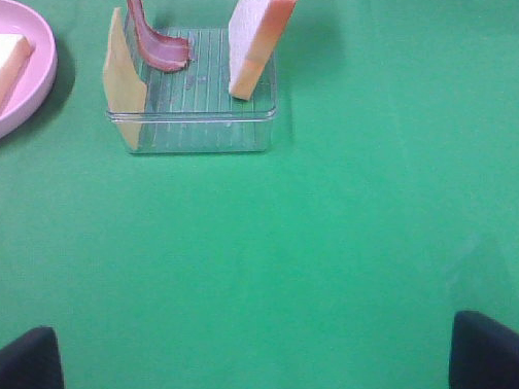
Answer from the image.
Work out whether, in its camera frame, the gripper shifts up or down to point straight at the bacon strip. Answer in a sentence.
In the gripper's camera frame, the direction toward the bacon strip is up.
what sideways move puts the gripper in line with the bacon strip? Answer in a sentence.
To line the gripper up with the bacon strip, it needs to move 7.5 cm to the left.
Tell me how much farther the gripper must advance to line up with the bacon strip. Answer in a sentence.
The fingertips would draw level with the bacon strip after a forward move of 42.8 cm.
